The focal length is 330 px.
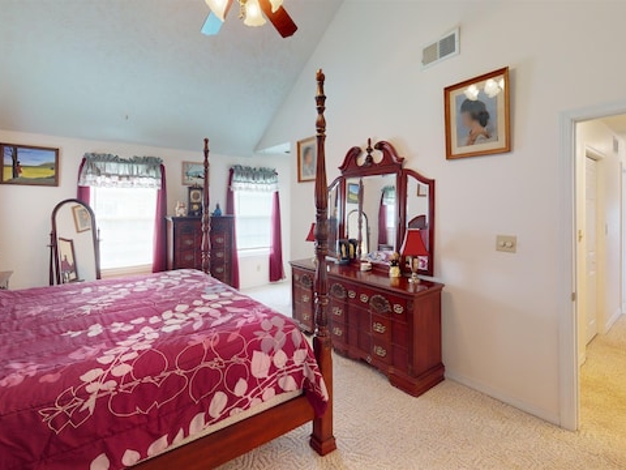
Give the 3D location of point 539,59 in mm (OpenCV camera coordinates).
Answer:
(1472, -1157, 2324)

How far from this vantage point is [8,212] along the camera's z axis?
366cm

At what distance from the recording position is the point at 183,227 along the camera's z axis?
4.58 m

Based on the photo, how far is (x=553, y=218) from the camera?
90.5 inches

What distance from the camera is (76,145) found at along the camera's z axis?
13.4ft

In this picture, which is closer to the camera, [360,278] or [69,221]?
[360,278]

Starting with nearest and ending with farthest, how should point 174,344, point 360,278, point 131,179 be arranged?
point 174,344 < point 360,278 < point 131,179

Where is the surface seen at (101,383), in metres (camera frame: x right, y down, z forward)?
(-0.81, 0.56, 1.18)

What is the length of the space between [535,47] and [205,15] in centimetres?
284

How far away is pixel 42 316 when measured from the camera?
1.76 m

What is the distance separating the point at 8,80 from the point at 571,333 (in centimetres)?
533

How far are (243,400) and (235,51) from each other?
358 cm

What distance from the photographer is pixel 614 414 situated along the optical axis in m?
2.42

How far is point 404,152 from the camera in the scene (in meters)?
3.08

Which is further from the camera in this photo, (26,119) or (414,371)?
(26,119)

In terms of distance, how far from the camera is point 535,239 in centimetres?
238

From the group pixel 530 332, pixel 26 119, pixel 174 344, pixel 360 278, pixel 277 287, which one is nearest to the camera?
pixel 174 344

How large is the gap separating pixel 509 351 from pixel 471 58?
221 centimetres

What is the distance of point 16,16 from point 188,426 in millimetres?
3624

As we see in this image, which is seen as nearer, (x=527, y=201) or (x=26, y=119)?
(x=527, y=201)

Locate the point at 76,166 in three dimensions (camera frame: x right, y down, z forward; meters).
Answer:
(-3.17, -0.91, 4.09)

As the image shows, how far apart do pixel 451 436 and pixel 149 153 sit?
4826 mm

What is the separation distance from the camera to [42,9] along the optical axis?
2.63 metres
